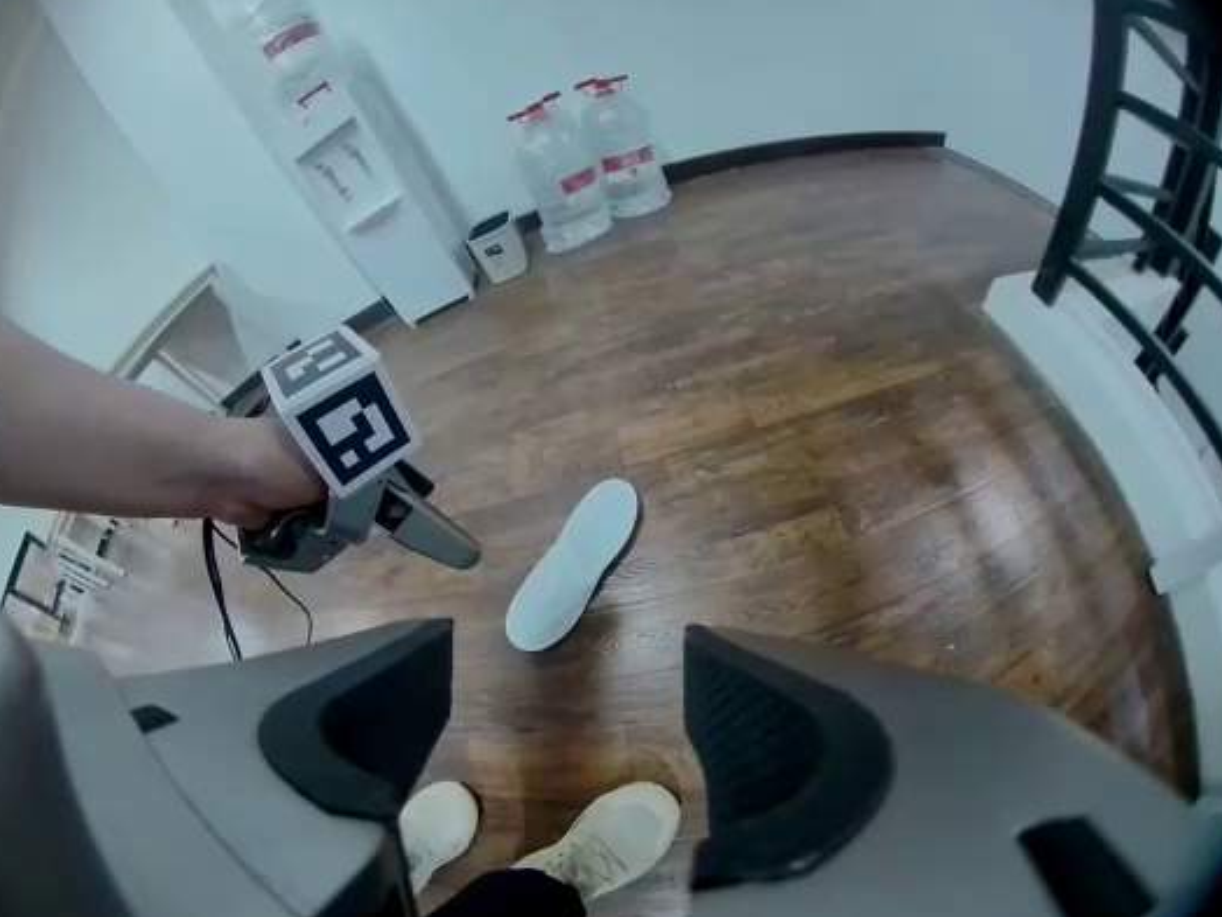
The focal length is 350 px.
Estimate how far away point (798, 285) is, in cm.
77.5
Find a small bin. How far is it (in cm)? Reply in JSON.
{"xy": [495, 241], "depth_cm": 116.9}
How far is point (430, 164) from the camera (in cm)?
118.8
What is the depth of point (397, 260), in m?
1.14
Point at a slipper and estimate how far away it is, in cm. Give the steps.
Location: (551, 598)
Opposite edges: (519, 648), (629, 483)
Size in the image = √((629 - 519)² + (648 - 483)²) = 198 px
Physical size ≈ 33.2 cm
Distance from the camera = focal length · physical size / size in the image = 350 · 33.2 / 198 = 58.7 cm
